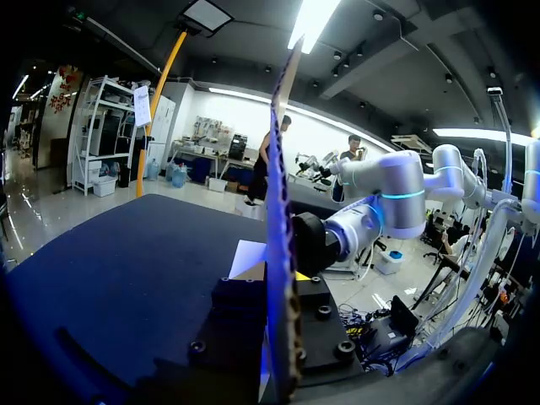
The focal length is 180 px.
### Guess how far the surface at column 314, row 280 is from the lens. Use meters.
roughly 0.082 meters

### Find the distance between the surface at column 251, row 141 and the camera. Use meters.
roughly 4.642 meters

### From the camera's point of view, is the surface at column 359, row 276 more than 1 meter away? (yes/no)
yes

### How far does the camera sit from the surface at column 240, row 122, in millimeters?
roughly 4553 millimeters

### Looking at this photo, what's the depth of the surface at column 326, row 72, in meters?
roughly 3.243 meters

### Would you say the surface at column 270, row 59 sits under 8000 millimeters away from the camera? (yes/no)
yes

